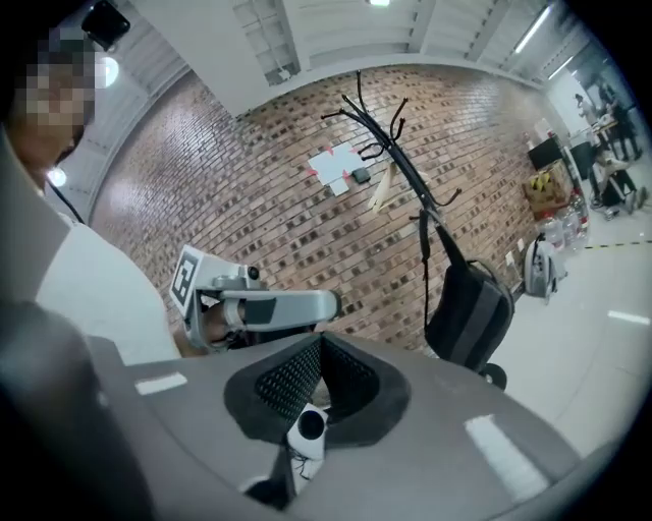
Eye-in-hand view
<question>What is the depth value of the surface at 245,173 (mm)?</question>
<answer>910</answer>
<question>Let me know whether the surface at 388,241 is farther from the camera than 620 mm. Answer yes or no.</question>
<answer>yes</answer>
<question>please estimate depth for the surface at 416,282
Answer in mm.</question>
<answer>838</answer>
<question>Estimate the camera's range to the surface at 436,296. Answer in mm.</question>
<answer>828</answer>
